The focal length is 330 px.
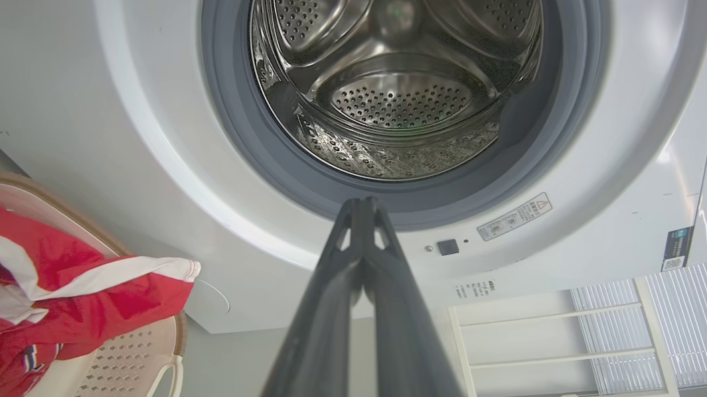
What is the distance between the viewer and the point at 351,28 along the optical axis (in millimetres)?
608

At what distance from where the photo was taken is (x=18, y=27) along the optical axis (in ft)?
0.935

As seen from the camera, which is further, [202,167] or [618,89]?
[202,167]

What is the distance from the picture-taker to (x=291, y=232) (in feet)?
1.386

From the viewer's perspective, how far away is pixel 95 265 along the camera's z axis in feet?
1.169

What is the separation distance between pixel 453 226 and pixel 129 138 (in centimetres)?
36.5

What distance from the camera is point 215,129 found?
345mm

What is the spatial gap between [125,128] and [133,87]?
0.045 metres

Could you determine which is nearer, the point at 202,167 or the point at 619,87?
the point at 619,87

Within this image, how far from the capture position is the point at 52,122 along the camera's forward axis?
348 mm

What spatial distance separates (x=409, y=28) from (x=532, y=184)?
0.413 metres

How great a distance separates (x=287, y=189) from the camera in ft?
1.238

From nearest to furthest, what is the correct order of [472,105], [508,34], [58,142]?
[58,142] → [508,34] → [472,105]

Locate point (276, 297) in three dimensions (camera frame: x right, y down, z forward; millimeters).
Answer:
(-112, 145, 485)

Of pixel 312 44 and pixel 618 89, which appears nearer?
pixel 618 89

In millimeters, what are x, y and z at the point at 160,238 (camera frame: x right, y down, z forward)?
(-255, 53, 440)

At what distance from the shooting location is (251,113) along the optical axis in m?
0.347

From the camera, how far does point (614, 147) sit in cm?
28.4

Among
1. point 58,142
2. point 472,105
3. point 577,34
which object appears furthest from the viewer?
point 472,105

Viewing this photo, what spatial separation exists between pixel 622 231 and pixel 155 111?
49.9 centimetres

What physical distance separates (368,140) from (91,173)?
490 mm

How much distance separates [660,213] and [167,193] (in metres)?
0.527

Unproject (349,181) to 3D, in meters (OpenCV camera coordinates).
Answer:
(-0.005, -0.021, 0.419)
